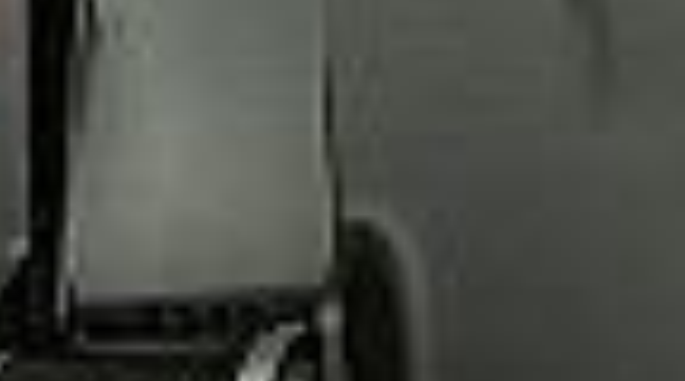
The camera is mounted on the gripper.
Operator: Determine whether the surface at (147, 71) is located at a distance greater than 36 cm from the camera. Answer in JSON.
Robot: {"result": true}
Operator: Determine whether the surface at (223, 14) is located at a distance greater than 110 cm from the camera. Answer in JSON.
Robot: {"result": false}
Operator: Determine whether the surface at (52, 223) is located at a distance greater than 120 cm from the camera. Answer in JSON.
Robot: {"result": false}
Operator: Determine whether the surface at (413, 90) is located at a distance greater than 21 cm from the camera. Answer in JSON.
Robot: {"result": true}
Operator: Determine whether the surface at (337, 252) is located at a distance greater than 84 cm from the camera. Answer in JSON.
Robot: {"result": false}
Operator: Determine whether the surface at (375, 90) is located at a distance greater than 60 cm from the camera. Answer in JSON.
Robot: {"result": false}
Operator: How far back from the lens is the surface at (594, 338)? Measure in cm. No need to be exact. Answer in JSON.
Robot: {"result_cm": 39}
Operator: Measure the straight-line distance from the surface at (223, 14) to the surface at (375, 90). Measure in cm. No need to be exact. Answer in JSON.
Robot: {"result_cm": 12}
